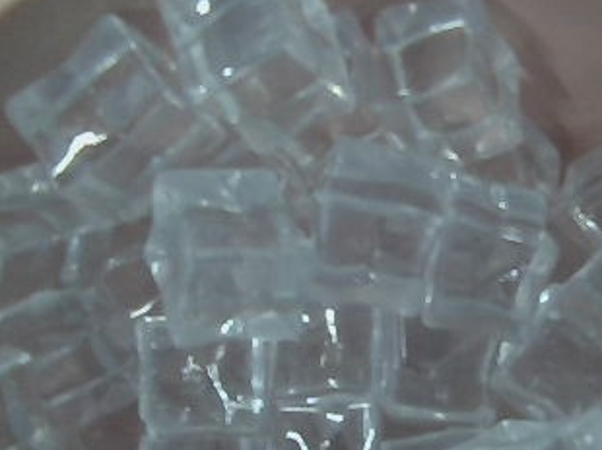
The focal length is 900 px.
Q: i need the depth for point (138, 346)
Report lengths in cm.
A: 15.5
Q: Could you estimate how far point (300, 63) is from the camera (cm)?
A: 14.4
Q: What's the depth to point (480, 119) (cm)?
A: 15.8
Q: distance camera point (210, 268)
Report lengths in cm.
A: 15.0
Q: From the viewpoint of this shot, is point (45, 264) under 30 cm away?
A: yes
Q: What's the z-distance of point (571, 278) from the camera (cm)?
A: 15.6
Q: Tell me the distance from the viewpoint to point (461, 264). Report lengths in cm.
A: 15.7
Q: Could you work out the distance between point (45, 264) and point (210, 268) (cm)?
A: 2.5
